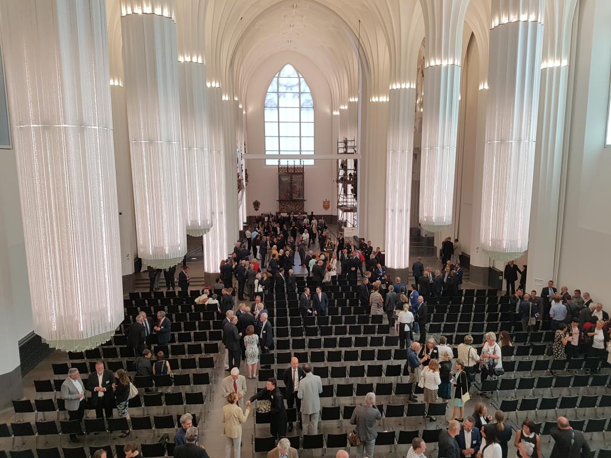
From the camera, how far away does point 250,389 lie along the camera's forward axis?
9383 mm

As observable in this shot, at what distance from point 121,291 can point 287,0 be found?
2368cm

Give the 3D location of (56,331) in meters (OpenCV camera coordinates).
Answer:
(-2.94, 1.22, 5.38)

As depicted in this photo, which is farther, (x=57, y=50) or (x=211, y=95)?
(x=211, y=95)

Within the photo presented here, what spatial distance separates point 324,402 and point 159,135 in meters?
6.27

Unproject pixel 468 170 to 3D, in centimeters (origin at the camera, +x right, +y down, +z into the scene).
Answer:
(762, -274, 2125)

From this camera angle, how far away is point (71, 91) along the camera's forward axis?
5.09m

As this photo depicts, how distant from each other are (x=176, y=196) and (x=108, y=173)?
4.11 meters

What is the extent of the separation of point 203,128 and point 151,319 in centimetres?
608

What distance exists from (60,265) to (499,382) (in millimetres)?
7925

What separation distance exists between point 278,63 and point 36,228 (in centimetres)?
3725

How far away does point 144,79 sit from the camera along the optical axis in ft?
28.9

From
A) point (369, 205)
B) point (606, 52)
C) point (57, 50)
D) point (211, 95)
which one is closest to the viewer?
point (57, 50)

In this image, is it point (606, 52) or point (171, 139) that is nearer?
point (171, 139)

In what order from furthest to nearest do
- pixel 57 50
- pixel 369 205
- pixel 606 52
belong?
pixel 369 205, pixel 606 52, pixel 57 50

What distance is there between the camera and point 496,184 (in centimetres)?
998

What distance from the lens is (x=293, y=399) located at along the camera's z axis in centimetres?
798

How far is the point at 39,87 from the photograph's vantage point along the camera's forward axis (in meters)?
4.96

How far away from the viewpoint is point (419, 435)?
7680mm

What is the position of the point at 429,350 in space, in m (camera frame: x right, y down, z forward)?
(2.41, 2.36, 8.85)

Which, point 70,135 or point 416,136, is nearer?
point 70,135

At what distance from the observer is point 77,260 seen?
5352mm

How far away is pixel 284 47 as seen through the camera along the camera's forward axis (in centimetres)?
3822
